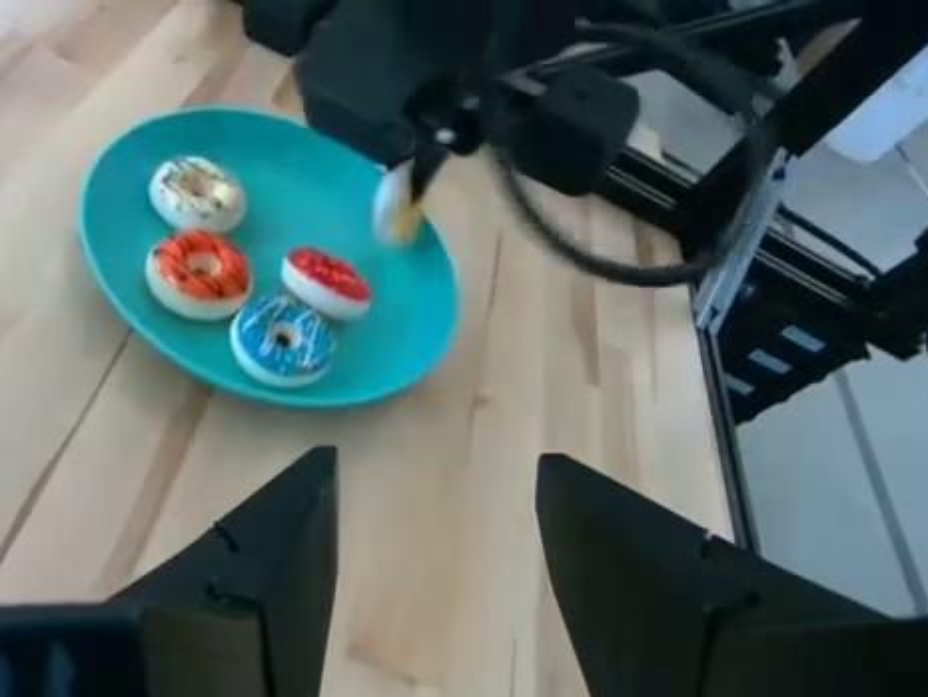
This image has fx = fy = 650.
The real-world width of the orange-frosted donut located at (198, 268) is close to 1.9 inches.
Seen from the camera, of the orange-frosted donut located at (198, 268) and the round teal plate the further one is the round teal plate.
In the real scene, the orange-frosted donut located at (198, 268) and the round teal plate located at (310, 180) are separated by 5.2 inches, point to point.
